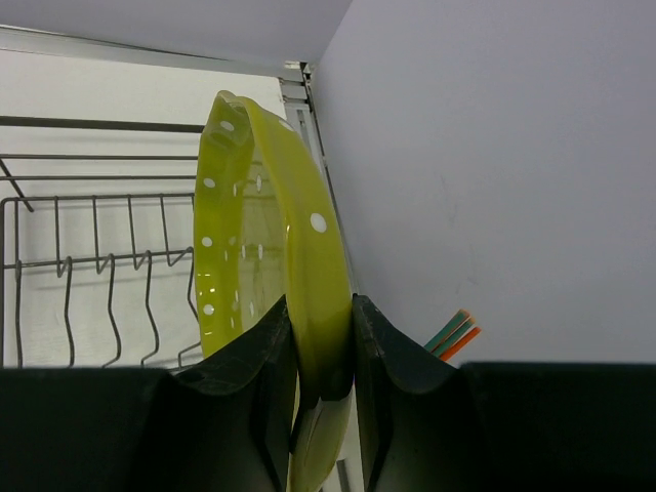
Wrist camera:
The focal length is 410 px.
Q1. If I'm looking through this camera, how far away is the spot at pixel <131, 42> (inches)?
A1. approx. 18.7 in

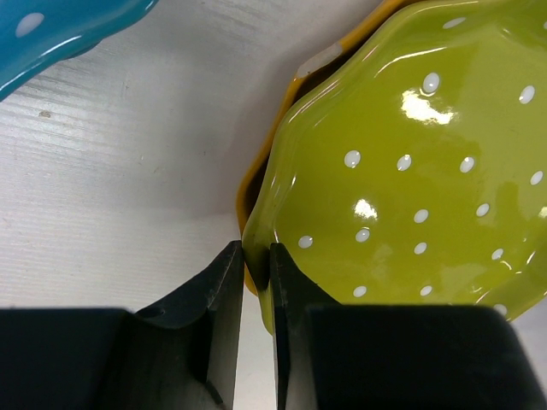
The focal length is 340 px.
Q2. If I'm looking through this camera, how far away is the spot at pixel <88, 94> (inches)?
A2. approx. 4.9 in

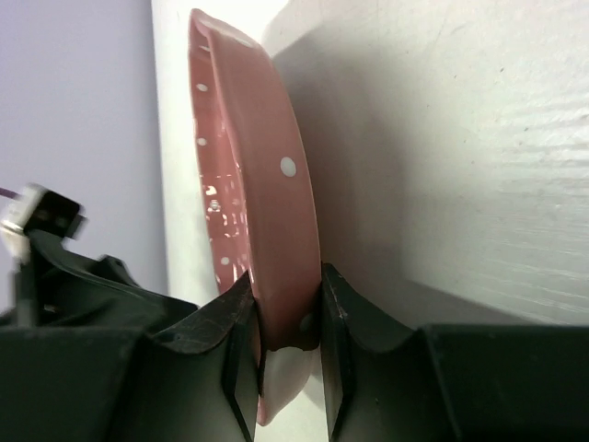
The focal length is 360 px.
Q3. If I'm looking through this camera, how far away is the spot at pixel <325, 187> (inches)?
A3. approx. 6.9 in

